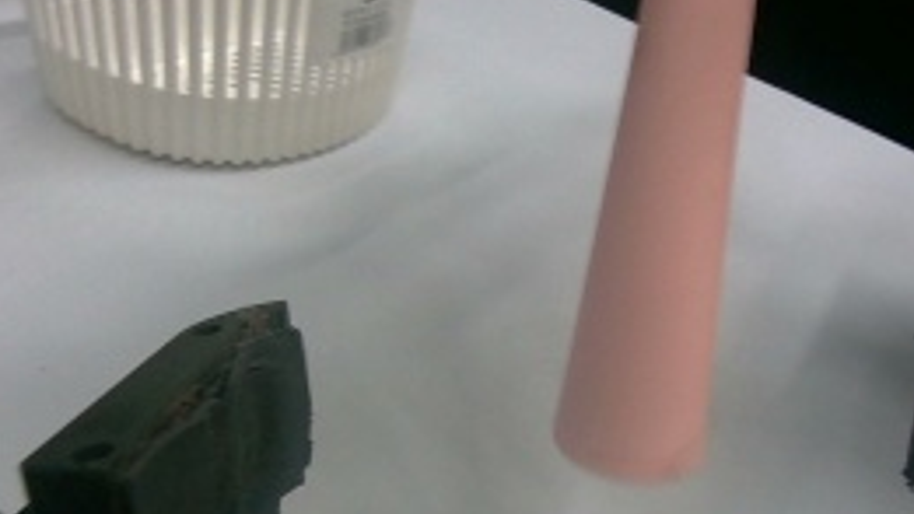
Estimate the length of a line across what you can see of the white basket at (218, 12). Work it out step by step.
True size ≈ 13.1 cm
Opposite edges: (33, 33), (404, 33)
Size in the image = 404 - 33 = 371 px
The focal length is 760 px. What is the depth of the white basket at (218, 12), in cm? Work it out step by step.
Depth = focal length * true size / size in the image = 760 * 13.1 / 371 = 26.8 cm
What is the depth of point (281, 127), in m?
0.287
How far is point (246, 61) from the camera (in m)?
0.259
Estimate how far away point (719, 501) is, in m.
0.232
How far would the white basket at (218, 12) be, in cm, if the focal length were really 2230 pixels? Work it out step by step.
Depth = focal length * true size / size in the image = 2230 * 13.1 / 371 = 78.7 cm
